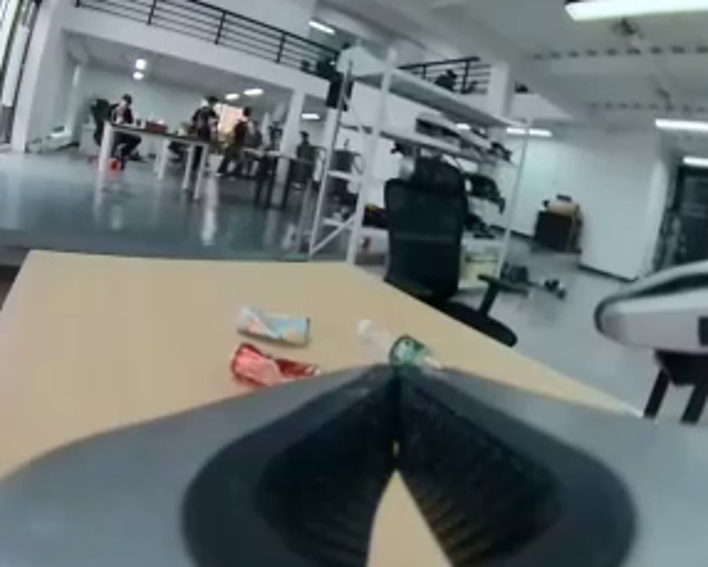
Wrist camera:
[request] Between the red can and the spot at pixel (696, 177), what's closest to the camera? Not visible? Then just say "not visible".
[reply] Going with the red can.
[request] In this photo, does the spot at pixel (597, 117) lie less than 2 metres from the point the shot was taken from?
[reply] No.
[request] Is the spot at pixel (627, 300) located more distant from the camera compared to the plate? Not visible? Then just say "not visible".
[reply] not visible
[request] Estimate the distance between the camera and the spot at pixel (662, 33). No need to be exact.
[reply] 2.1 metres, roughly.
